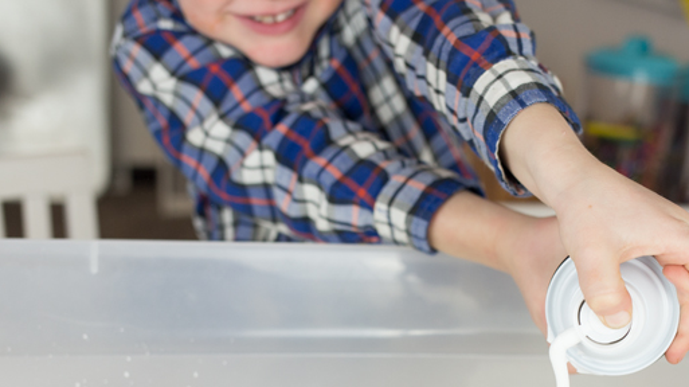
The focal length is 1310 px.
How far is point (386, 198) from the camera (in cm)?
90.2
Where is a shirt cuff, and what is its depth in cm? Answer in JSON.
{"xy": [507, 105], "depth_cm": 80.0}
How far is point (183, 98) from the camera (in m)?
0.976
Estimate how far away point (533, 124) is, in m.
0.783
